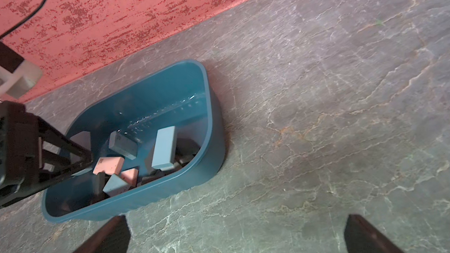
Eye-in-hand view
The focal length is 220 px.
Going 3 in along the direction the fingers point: short of the grey-blue eraser at column 166, row 134 still? Reply YES or NO.
YES
So is the dark teal plastic storage box at column 172, row 97 left of the fingers, or right of them?
left
What's the z-distance of the dark teal plastic storage box at column 172, row 97 from the camera?
14.1 in
Can you confirm the grey-blue eraser at column 166, row 134 lies to the right of the end effector? Reply YES or NO.
NO
